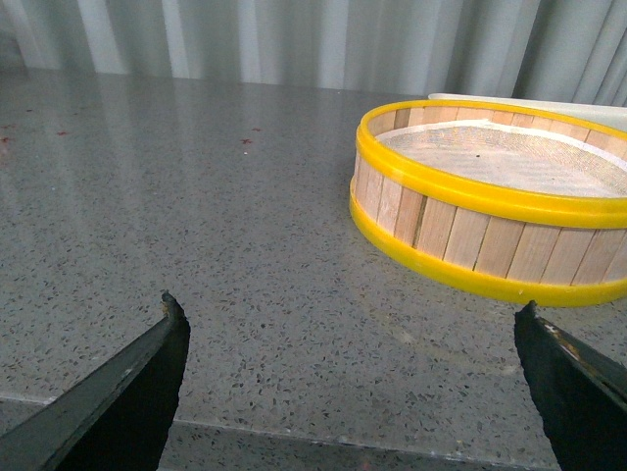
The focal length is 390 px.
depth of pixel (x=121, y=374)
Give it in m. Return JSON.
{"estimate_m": 0.073}
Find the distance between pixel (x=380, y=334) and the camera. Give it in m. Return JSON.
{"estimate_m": 0.201}
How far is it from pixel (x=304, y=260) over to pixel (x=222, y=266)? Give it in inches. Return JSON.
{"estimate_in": 2.0}
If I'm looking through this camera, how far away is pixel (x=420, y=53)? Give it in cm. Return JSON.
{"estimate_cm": 69.4}
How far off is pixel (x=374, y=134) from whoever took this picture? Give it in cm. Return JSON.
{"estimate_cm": 32.8}
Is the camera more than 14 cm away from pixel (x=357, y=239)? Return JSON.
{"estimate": true}
